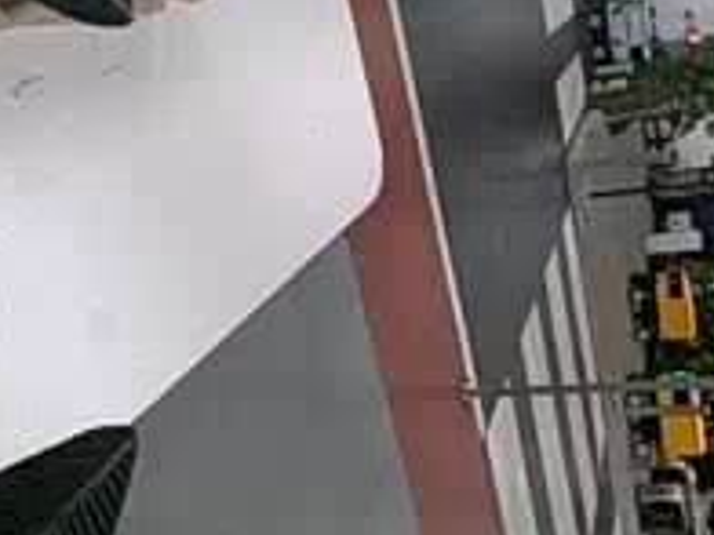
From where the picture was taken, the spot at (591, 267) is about 709 centimetres away.
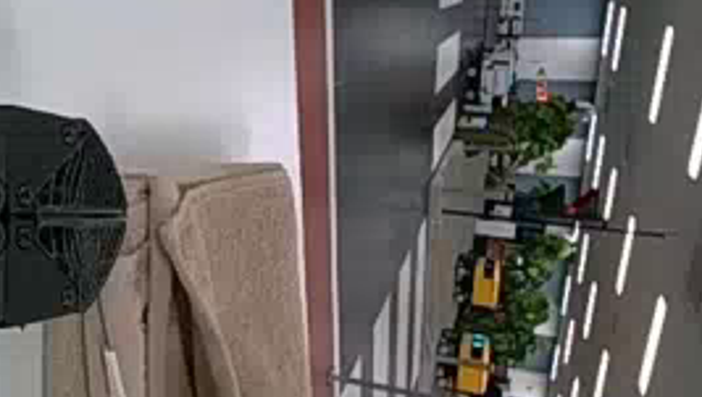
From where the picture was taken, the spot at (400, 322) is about 597 centimetres away.
